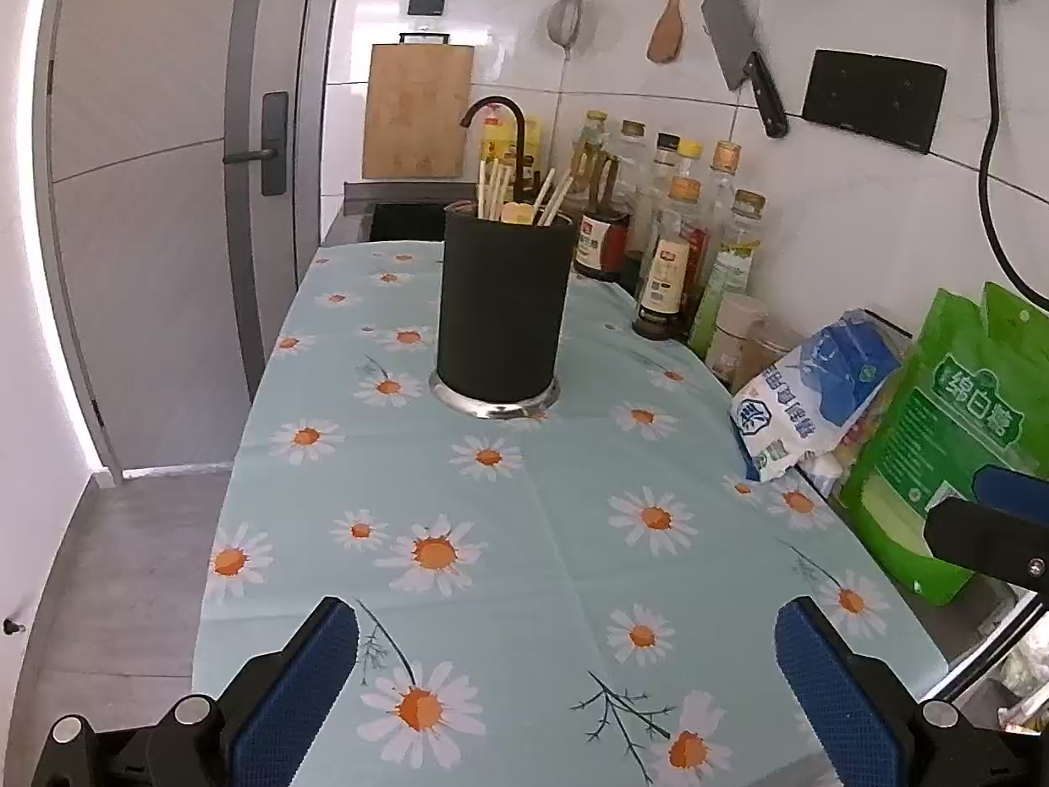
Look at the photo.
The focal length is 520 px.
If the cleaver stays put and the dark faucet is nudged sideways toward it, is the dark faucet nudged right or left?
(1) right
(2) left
1
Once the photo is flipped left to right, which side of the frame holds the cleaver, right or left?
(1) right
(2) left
2
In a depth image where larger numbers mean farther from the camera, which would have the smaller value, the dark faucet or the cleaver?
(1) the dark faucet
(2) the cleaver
2
